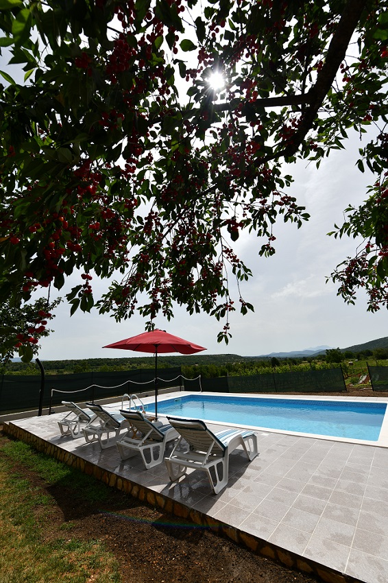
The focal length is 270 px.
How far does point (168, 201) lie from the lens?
2.92m

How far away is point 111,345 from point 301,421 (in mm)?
7590

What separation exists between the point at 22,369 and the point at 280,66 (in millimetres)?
18283

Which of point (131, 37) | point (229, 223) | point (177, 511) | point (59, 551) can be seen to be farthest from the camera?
point (177, 511)

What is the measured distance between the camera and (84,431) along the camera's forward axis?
6648 mm

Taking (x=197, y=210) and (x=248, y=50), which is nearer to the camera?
(x=248, y=50)

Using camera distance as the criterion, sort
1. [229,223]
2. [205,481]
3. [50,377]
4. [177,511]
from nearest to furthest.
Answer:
[229,223], [177,511], [205,481], [50,377]

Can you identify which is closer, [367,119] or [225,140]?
[225,140]

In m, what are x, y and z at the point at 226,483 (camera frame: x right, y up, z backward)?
(0.52, -3.04, -4.27)

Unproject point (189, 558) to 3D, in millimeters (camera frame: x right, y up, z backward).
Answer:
(-49, -2942, -2967)

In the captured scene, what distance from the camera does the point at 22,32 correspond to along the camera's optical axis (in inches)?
37.4

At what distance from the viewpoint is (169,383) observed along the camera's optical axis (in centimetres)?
1602

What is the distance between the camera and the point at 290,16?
86.5 inches

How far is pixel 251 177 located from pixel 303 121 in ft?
2.28

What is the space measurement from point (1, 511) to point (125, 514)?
201 centimetres

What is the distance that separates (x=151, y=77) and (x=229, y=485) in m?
5.28

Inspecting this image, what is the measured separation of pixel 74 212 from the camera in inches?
89.1

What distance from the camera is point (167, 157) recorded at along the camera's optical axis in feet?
8.48

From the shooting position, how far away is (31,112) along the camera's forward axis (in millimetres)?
1614

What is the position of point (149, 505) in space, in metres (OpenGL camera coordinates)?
(-0.68, -3.30, -4.16)

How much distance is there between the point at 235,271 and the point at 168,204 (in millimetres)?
1305

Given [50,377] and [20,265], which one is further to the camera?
[50,377]

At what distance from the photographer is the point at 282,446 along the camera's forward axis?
6.01 meters
